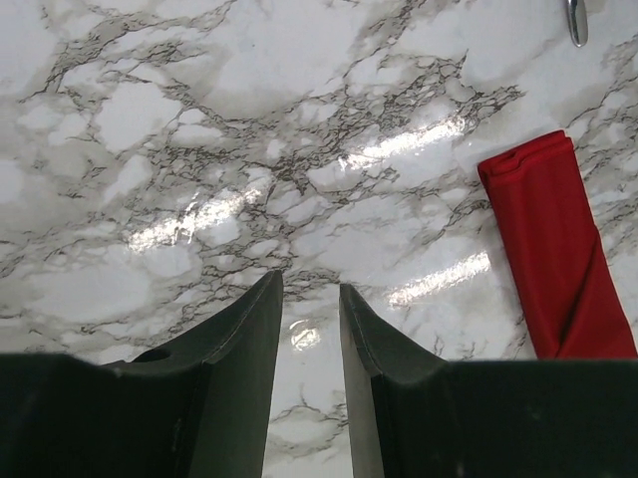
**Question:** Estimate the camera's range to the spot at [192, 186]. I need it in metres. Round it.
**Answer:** 0.28

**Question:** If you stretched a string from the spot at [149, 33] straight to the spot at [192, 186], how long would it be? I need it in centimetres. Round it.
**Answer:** 11

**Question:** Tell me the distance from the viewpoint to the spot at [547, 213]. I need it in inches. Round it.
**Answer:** 12

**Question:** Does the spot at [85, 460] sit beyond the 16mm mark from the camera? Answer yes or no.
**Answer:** yes

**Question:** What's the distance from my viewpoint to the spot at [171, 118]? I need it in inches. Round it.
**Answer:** 11

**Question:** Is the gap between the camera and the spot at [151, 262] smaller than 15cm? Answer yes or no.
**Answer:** no

